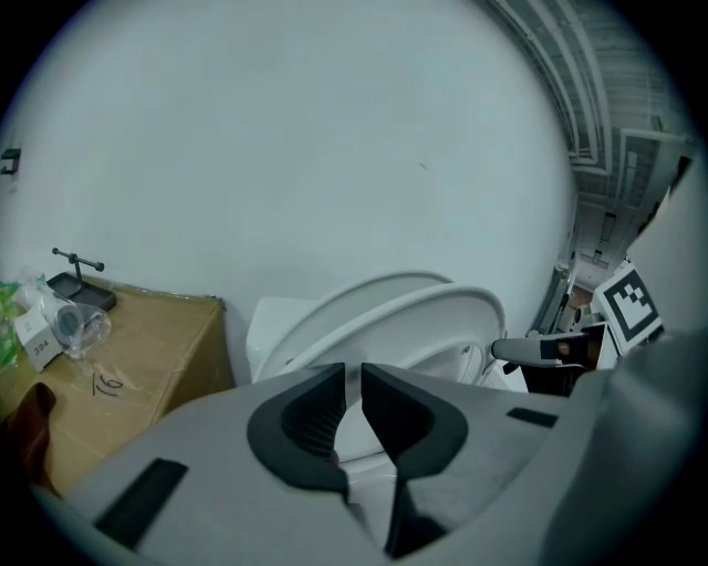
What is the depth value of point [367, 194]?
approximately 325 mm
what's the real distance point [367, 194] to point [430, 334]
approximately 305 mm
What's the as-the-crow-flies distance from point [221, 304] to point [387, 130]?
approximately 518 mm
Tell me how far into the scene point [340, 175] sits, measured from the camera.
approximately 294 mm
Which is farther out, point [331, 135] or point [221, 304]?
point [221, 304]
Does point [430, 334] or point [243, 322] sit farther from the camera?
point [243, 322]
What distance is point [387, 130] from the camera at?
approximately 284 mm
